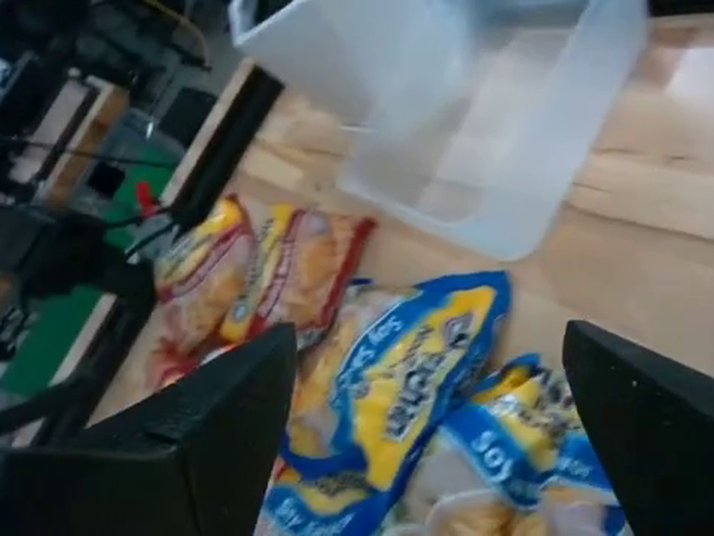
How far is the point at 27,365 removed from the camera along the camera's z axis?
1.599 meters

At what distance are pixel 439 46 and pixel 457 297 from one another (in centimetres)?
18.4

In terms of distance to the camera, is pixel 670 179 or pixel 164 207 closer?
pixel 670 179

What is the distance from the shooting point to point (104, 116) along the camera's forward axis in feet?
4.895

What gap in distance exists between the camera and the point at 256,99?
0.617 meters

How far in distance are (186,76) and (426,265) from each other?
428.1 centimetres

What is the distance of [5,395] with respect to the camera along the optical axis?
160.9 centimetres

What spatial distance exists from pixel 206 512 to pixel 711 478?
0.069 meters

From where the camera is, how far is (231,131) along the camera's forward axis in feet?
2.051

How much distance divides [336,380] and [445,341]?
6.2 cm

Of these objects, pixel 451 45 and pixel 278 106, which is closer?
pixel 451 45

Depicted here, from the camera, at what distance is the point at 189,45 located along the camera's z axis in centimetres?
427.9

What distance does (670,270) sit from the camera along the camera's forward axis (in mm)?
214

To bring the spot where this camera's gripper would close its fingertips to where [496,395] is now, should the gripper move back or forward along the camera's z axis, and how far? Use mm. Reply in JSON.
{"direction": "forward", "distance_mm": 90}

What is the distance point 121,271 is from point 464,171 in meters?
0.424

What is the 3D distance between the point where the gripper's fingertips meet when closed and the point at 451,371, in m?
0.135

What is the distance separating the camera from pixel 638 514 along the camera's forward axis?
7.7 cm

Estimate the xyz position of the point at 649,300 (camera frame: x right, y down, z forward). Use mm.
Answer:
(138, 15, 216)

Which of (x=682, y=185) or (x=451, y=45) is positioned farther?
(x=451, y=45)

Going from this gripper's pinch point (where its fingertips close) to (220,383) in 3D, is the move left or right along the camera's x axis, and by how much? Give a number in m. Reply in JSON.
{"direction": "left", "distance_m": 0.041}

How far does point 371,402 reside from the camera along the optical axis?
0.770 feet

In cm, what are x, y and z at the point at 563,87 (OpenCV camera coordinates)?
(10.2, -9.0, 23.1)

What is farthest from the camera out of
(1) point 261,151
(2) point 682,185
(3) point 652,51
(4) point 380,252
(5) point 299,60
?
(1) point 261,151

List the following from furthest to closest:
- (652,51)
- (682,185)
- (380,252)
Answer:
(380,252) → (652,51) → (682,185)

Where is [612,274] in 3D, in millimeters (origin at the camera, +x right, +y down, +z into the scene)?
(129, 3, 233)

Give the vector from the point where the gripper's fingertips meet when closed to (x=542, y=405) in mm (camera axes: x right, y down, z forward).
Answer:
(54, 36, 78)

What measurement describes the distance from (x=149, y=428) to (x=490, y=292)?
22.6cm
